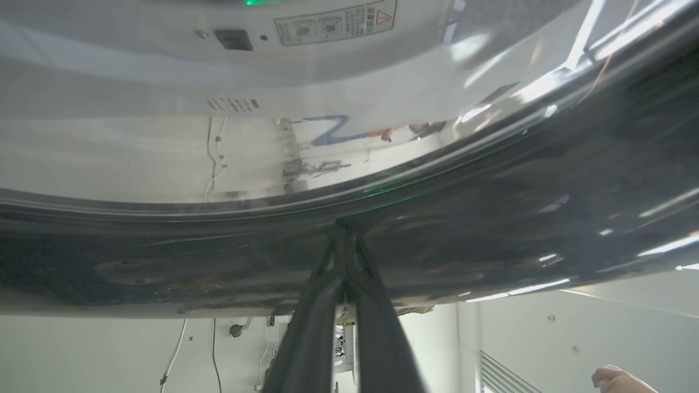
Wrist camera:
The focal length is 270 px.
Measured from the camera, the surface at (98, 365) is 58.0 cm away.
The depth of the surface at (124, 359) is 66.1 cm.
The camera is separated from the surface at (115, 336) by 65.5 cm.
